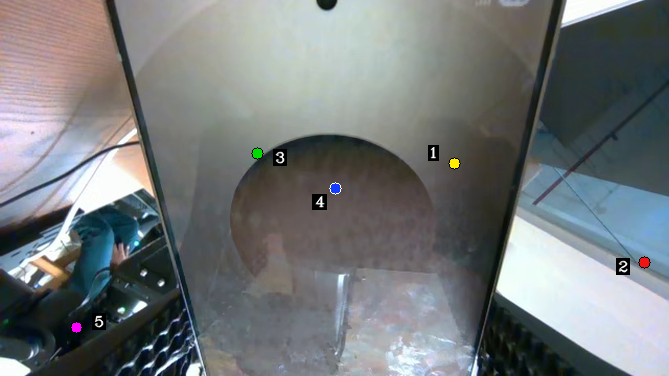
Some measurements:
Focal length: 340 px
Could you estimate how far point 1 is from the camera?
2.9 in.

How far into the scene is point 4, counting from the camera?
3.0 in.

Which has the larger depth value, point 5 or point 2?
Point 2.

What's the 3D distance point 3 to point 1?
1.7 in.

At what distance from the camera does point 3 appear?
2.9 in.

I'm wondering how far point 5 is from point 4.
18.9 in.

